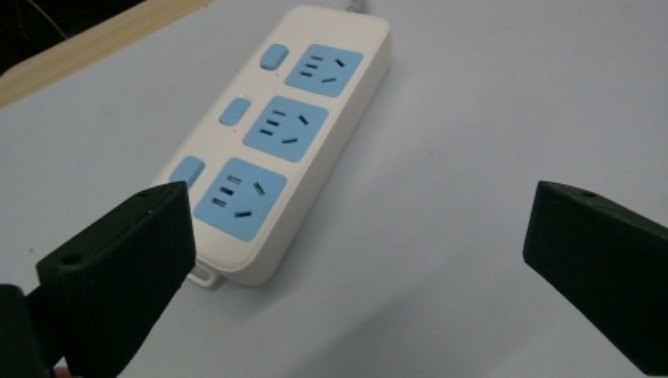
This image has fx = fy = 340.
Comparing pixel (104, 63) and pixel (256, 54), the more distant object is pixel (104, 63).
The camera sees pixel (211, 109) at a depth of 184 mm.
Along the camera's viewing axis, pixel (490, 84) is 198 mm out.
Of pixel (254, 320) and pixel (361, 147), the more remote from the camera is pixel (361, 147).
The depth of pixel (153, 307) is 74 mm.
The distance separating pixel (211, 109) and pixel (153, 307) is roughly 133 mm.
